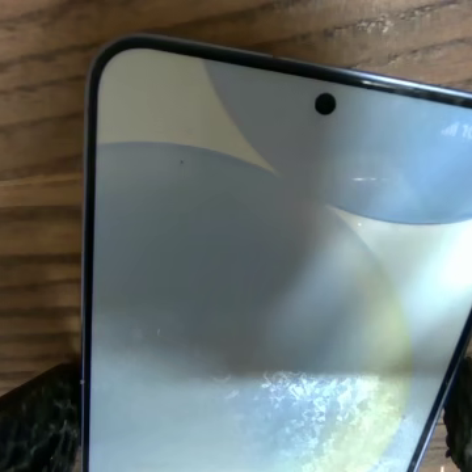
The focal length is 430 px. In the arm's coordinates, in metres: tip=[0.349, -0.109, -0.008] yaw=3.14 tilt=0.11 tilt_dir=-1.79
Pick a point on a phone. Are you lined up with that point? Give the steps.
Phone: at (308, 189)
Going straight down, the gripper lands at: (269, 387)
Offset right in the image ≈ 0.006 m
Offset up in the image ≈ 0.046 m
Image right, in the arm's axes = (cos(yaw), sin(yaw)) = (cos(3.14), sin(3.14)) = (-1.000, 0.002)
Image up, in the arm's axes = (-sin(yaw), cos(yaw)) = (-0.002, -1.000)
Move = offset right × image right + offset up × image up = 0.006 × (-1.000, 0.002) + 0.046 × (-0.002, -1.000) = (-0.006, -0.046) m
Target = tip + move = (0.349, -0.109) + (-0.006, -0.046) = (0.343, -0.155) m
Distance to move = √((-0.006)² + (-0.046)²) = 0.046 m
Lined up (within 0.02 m)? 0.046 ≥ 0.02, so no
